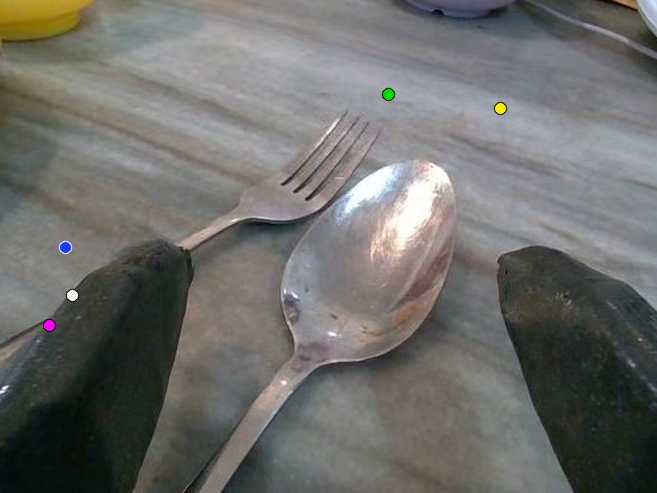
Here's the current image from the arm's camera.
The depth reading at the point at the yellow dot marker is 0.23 m.
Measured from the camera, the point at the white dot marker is 0.07 m away.
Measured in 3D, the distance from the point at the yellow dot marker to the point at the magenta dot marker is 0.22 m.
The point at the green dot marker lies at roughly 0.23 m from the camera.
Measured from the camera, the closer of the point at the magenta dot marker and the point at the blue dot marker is the point at the magenta dot marker.
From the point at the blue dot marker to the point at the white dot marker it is 0.08 m.
